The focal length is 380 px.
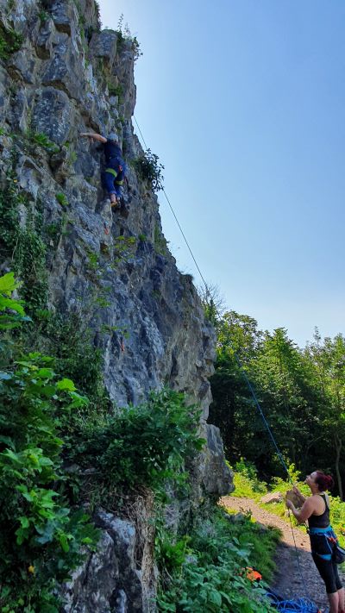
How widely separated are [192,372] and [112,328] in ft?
19.4

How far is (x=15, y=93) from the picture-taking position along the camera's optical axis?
22.4ft

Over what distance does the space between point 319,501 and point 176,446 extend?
9.79ft

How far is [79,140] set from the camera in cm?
870

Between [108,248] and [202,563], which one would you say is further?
[108,248]

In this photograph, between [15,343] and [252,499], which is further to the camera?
[252,499]

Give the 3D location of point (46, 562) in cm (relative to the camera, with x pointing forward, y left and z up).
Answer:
(242, 80, -163)

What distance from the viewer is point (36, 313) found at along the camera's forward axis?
5148 mm

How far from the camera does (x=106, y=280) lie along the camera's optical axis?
24.7ft

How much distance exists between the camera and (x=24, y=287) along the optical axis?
523 cm

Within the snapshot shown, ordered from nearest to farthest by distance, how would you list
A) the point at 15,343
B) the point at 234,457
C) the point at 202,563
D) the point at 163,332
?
the point at 15,343, the point at 202,563, the point at 163,332, the point at 234,457

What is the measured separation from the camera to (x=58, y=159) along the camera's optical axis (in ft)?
23.3

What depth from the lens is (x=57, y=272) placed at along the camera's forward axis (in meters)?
6.05

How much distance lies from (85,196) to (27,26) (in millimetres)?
3466

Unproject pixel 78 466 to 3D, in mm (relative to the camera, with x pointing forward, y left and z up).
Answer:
(3686, 907, -1546)

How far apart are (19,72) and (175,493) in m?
8.37

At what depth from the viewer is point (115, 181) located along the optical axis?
944 cm

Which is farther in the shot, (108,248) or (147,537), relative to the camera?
(108,248)

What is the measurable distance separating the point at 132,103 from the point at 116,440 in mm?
13150

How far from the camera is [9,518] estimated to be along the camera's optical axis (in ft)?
7.65

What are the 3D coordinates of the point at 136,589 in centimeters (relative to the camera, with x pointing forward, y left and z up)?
(327, 31, -243)

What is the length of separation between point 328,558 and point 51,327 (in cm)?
492

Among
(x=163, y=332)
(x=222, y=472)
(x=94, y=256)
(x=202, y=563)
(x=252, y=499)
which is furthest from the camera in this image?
(x=252, y=499)
